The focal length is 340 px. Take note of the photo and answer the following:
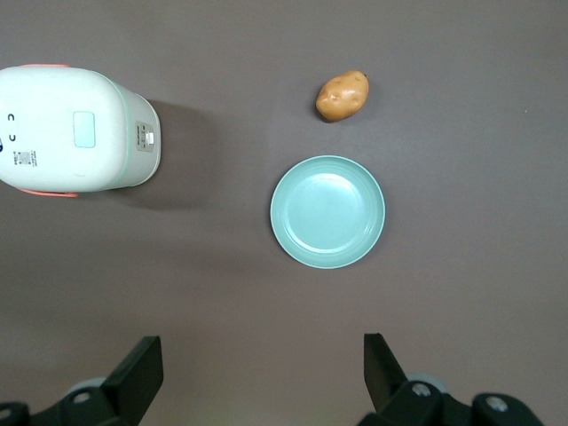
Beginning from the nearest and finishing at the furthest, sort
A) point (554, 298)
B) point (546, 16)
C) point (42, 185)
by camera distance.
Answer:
point (42, 185)
point (546, 16)
point (554, 298)

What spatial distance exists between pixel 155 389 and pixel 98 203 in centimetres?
58.7

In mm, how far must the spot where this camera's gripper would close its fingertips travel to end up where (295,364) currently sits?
557

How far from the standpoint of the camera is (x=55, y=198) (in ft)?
2.065

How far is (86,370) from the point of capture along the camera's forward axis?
26.45 inches

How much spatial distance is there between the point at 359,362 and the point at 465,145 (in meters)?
0.446

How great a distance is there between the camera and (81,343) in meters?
0.664

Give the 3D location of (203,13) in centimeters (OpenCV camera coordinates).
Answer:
(-14.5, -34.3, 58.2)

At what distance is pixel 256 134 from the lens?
60.6cm

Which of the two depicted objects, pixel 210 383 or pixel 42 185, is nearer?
pixel 42 185

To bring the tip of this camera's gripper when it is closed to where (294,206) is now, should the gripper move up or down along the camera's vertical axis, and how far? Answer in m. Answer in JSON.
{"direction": "up", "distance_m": 0.066}

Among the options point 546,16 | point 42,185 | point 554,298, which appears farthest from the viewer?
point 554,298

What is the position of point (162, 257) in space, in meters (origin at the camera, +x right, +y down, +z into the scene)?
(-0.234, 0.083, 0.638)

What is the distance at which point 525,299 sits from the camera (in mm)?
630

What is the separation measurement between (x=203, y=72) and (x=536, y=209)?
0.640m

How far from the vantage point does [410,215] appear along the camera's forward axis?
61.6cm

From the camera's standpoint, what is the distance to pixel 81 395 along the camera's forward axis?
0.094 m

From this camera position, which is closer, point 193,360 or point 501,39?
point 501,39

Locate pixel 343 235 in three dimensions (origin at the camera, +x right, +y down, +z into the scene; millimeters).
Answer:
(100, 39, 615)

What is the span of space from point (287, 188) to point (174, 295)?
296 mm

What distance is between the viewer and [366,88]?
21.68 inches

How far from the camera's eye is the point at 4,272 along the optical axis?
65.0 centimetres

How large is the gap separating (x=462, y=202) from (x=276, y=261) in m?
0.353

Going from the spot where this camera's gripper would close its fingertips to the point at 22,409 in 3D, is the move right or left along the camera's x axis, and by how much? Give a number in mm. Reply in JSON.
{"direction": "left", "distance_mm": 64}

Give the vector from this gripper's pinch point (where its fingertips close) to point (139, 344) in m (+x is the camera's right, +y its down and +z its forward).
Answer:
(-0.047, -0.003, -0.025)

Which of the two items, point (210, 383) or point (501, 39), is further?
point (210, 383)

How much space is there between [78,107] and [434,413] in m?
0.490
